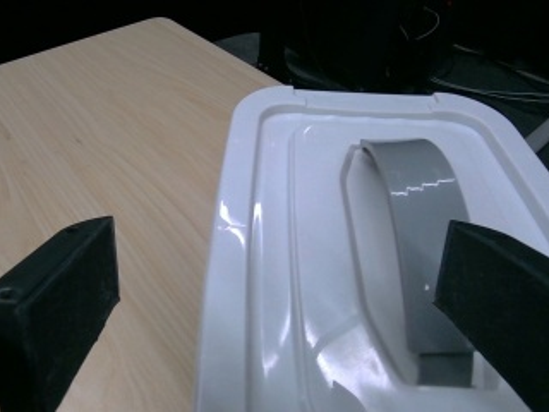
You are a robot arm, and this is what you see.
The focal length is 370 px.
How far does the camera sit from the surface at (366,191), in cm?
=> The camera is 18.9 cm from the surface at (366,191).
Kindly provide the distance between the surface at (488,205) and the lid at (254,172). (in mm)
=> About 121 mm, straight-line.
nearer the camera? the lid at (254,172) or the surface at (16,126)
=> The lid at (254,172) is closest.
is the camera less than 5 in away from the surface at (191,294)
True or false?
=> false
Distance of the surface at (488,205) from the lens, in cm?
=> The depth is 20.1 cm.
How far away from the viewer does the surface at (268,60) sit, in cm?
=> It's roughly 166.1 cm from the lens.
